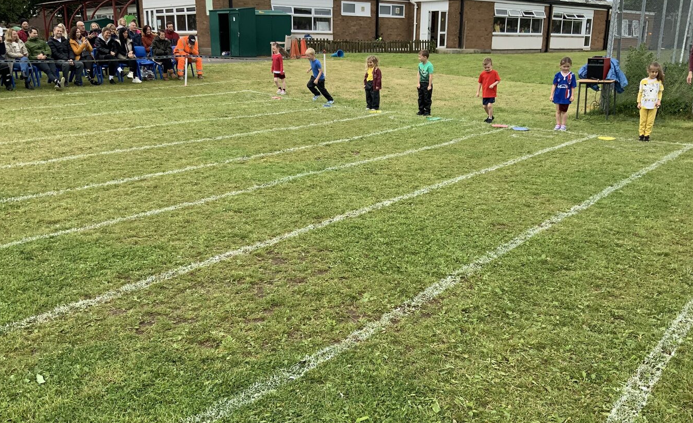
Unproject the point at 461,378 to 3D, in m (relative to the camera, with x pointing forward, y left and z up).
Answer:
(3.27, -0.68, -0.99)

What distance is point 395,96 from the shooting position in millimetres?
16972

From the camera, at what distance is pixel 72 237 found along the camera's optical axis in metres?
5.43

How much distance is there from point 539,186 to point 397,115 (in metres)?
6.75

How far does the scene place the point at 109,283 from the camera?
4.46 metres

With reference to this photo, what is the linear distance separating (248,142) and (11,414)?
24.9 ft

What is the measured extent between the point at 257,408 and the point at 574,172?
6.37m

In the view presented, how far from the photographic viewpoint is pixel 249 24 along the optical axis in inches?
1086

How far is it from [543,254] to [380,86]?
9659 millimetres

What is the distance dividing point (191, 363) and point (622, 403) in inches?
99.1

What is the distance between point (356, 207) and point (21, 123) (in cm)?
890

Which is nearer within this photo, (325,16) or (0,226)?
(0,226)

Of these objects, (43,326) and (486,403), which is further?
(43,326)

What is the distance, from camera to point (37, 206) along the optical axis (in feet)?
20.9

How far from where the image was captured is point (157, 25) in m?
35.7

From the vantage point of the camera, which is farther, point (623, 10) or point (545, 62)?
point (545, 62)

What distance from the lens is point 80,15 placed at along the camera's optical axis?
45567mm

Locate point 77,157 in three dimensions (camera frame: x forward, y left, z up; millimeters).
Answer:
(8851, 4311, 869)

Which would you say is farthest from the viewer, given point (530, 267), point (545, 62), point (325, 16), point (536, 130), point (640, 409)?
point (325, 16)

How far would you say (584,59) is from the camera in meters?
30.8

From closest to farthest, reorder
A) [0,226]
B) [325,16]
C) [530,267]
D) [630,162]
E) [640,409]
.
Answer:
[640,409], [530,267], [0,226], [630,162], [325,16]

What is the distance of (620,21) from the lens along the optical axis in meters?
12.8

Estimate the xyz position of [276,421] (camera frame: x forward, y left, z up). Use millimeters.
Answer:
(2912, 371, -1106)
